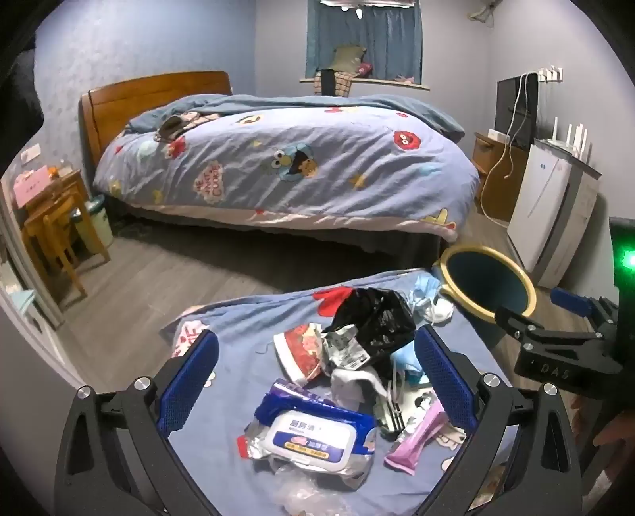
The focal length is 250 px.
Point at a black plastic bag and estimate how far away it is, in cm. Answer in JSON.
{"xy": [380, 316], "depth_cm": 29.2}
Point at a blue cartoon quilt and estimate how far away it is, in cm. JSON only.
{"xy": [351, 164], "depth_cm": 60.2}
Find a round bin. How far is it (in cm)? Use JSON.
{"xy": [481, 280], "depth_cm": 56.0}
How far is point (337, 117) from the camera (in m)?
0.640
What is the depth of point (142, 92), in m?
1.230
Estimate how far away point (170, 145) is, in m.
0.833
